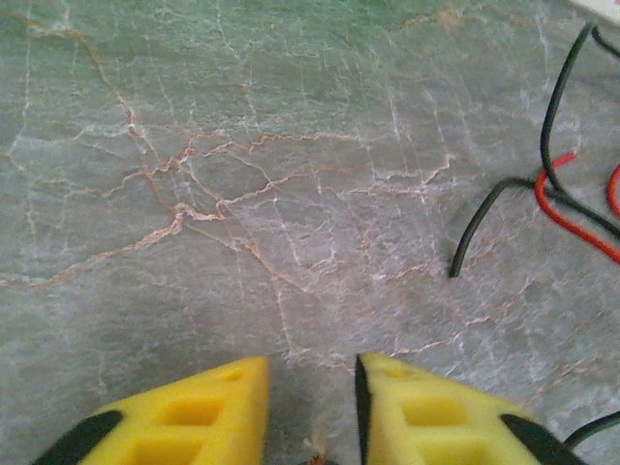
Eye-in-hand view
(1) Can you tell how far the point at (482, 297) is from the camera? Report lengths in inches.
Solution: Maybe 5.7 in.
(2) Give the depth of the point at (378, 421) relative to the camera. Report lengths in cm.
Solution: 6.4 cm or so.
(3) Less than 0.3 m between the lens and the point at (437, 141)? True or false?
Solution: True
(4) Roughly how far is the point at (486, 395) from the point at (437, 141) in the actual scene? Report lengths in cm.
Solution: I'd say 10.9 cm.
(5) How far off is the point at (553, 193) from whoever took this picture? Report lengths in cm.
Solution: Maybe 16.7 cm.
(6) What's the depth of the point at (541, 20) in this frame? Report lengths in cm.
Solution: It's 19.9 cm away.
